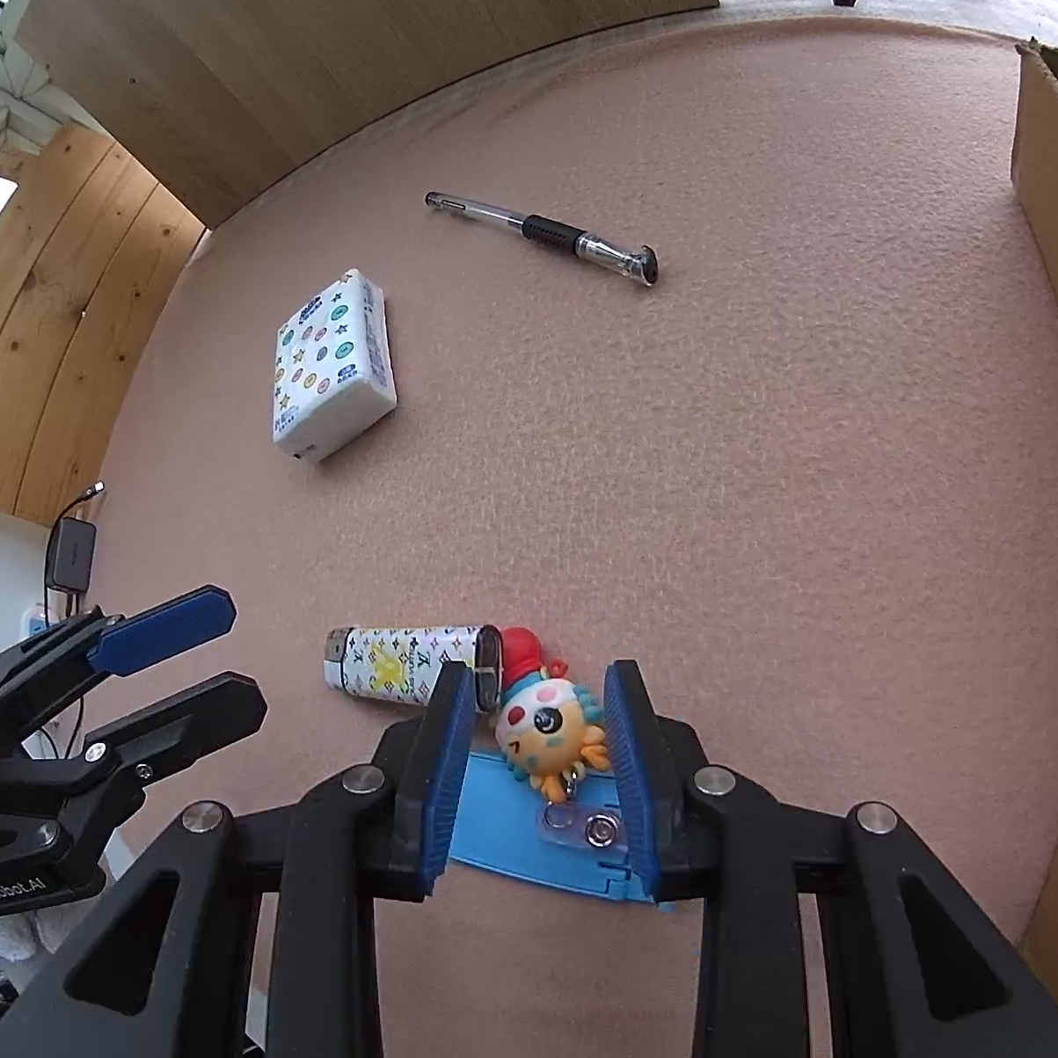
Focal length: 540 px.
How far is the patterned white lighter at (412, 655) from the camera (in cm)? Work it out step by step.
Real span ≈ 2.2 cm
Edges: (412, 628), (412, 704)
Span in the image = 704 − 628 = 76 px
Distance from the camera = focal length × real span ÷ span in the image = 540 × 2.2 ÷ 76 = 15.6 cm
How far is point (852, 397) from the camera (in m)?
0.126
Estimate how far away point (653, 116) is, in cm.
18.6
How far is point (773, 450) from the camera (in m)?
0.134
